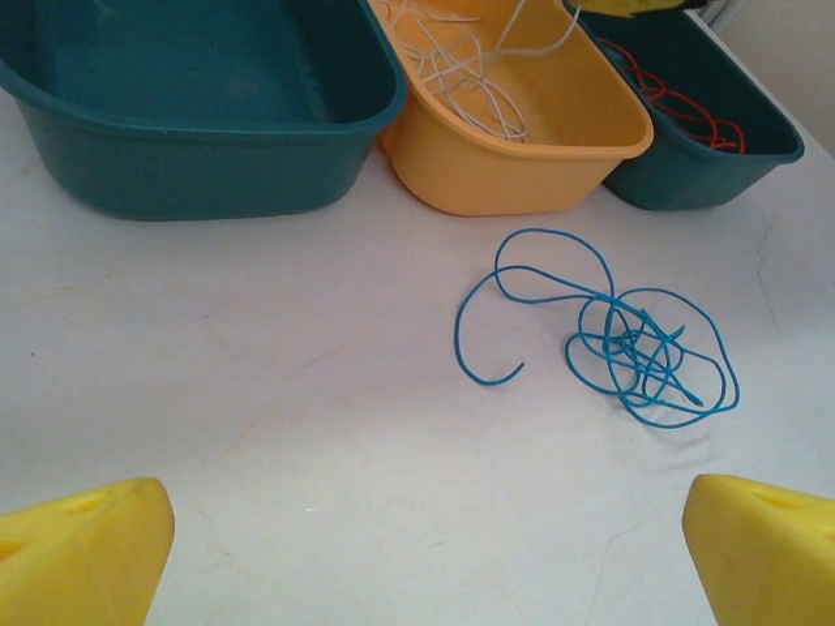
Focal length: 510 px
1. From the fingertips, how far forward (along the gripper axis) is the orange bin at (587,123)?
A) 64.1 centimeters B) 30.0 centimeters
B) 30.0 centimeters
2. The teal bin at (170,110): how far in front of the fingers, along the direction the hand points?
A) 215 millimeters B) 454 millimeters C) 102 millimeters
A) 215 millimeters
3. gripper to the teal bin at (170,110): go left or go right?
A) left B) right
A) left
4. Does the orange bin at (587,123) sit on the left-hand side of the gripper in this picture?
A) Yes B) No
B) No
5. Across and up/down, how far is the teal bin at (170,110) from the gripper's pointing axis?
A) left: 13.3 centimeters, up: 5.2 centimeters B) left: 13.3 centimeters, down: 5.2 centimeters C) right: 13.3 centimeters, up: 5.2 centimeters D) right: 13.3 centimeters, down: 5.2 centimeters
A) left: 13.3 centimeters, up: 5.2 centimeters
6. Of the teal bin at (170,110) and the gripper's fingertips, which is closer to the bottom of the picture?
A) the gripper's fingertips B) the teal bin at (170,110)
A) the gripper's fingertips
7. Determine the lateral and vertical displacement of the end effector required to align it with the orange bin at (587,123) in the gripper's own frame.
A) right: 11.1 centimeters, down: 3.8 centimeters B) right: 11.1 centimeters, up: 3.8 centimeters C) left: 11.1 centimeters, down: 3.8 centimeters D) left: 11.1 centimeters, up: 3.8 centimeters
B) right: 11.1 centimeters, up: 3.8 centimeters
